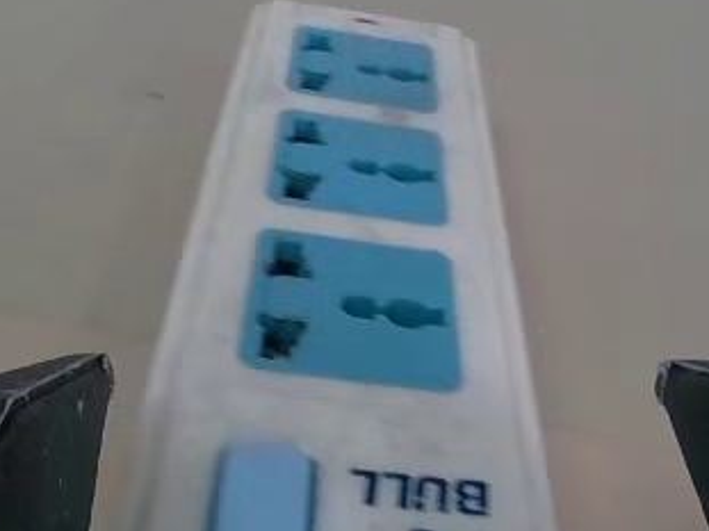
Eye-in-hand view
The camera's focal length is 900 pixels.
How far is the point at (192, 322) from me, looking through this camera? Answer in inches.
About 5.3 inches.

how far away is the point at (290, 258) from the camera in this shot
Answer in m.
Looks like 0.155 metres.

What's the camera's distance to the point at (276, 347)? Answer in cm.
I'd estimate 13.4 centimetres.

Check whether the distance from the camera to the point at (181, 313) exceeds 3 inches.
Yes.

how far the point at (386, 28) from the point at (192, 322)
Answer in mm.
~115 millimetres

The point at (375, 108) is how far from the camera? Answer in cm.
The camera is 19.4 centimetres from the point at (375, 108).

